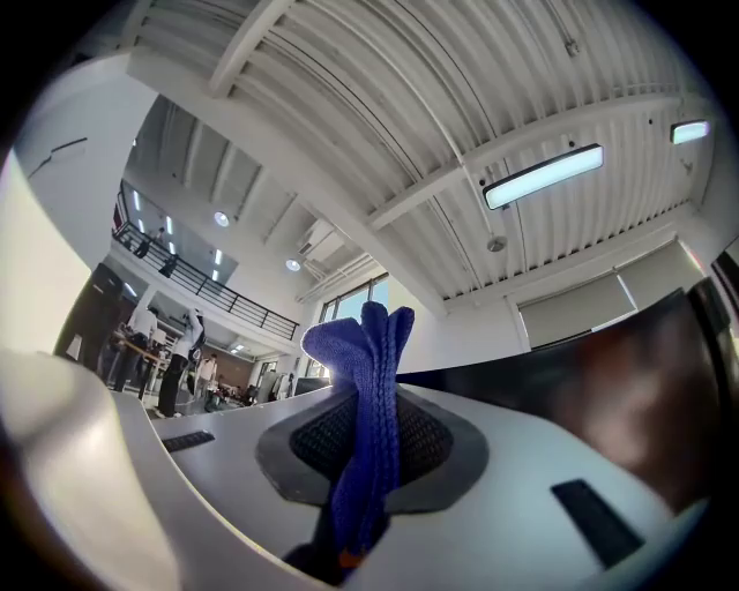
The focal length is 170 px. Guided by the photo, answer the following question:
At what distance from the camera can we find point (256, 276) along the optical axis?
19.256 feet

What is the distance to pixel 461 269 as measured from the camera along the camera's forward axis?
2296 mm

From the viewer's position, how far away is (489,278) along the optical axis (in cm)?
237.3

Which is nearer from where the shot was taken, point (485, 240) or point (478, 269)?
point (485, 240)

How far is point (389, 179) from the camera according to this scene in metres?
1.442

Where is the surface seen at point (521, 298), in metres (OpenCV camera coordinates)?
(2.201, 0.004, 2.182)

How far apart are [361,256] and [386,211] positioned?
3.635m

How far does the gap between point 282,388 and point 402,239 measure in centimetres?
601.4

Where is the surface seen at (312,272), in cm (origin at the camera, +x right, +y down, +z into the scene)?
(-245.8, -98.6, 659.3)

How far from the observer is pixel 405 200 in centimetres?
139.0

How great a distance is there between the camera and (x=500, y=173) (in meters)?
1.207

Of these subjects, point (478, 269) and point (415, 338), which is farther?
point (415, 338)

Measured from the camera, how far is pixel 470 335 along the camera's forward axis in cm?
246.9

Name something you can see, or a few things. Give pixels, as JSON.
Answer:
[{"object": "cloth", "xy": [367, 394]}]

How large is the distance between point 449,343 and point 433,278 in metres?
1.067

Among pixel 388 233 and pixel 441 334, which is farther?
pixel 441 334

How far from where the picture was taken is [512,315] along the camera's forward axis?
2168 millimetres

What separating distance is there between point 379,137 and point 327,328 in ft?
5.594
